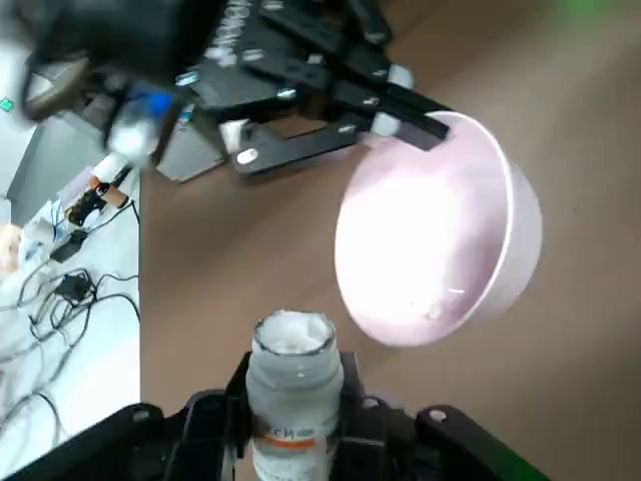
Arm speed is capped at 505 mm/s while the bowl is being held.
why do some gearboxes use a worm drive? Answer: It gives a large speed reduction in a compact space.
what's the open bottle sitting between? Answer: The lower gripper's black jaws
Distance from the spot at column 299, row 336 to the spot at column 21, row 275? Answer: 1328 millimeters
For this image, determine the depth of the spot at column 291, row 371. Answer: 117 millimeters
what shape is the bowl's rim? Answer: Round
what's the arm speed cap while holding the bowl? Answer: 505 mm/s
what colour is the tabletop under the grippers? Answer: Brown
